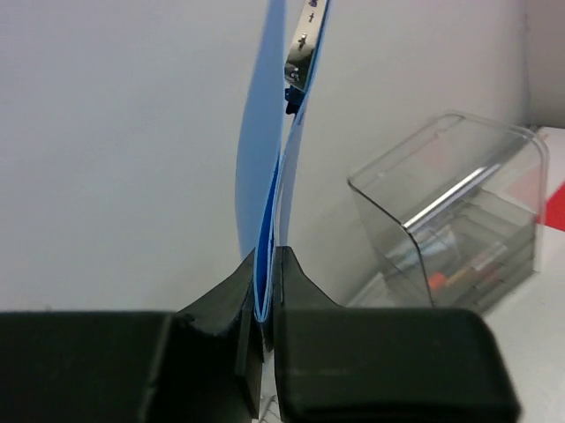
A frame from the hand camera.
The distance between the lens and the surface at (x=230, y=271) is 617 mm.
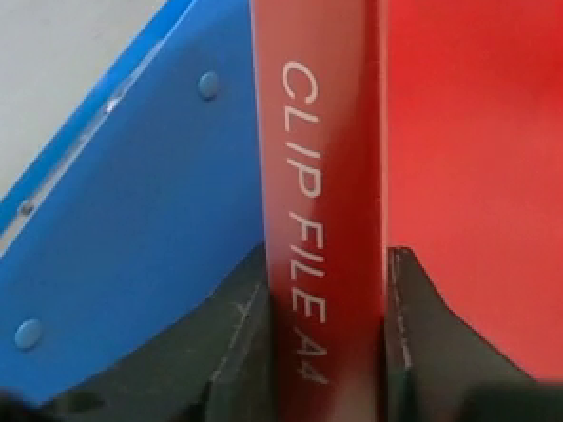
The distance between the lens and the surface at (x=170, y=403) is 76 mm.
